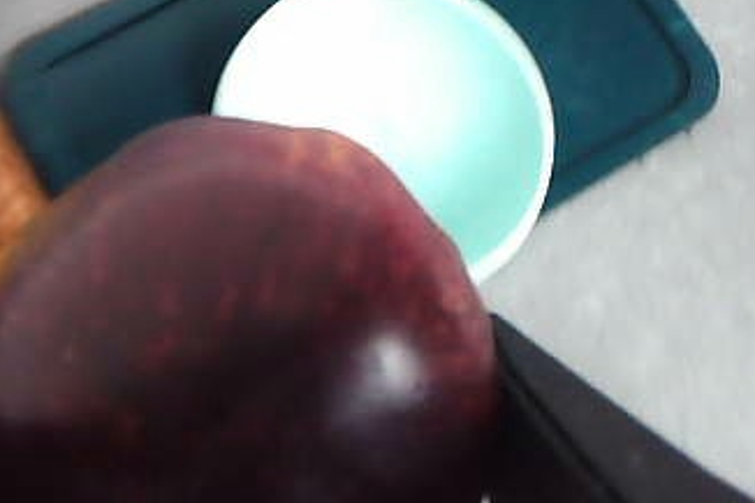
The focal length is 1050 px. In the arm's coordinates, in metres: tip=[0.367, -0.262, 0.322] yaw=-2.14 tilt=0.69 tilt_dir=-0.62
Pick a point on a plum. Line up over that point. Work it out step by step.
Plum: at (235, 416)
Spot straight below the gripper: (246, 351)
Offset right in the image: about -0.003 m
Offset up in the image: about -0.009 m
Image right, in the arm's axes = (cos(yaw), sin(yaw)) = (cos(-2.14), sin(-2.14)) = (-0.539, -0.842)
Image up, in the arm's axes = (-sin(yaw), cos(yaw)) = (0.842, -0.539)
Move = offset right * image right + offset up * image up = -0.003 * (-0.539, -0.842) + (-0.009) * (0.842, -0.539) = (-0.006, 0.007) m
Target = tip + move = (0.367, -0.262) + (-0.006, 0.007) = (0.361, -0.255) m
Length of the move = sqrt((-0.006)^2 + 0.007^2) = 0.009 m
Lined up before the move (within 0.02 m)? 0.009 < 0.02, so yes
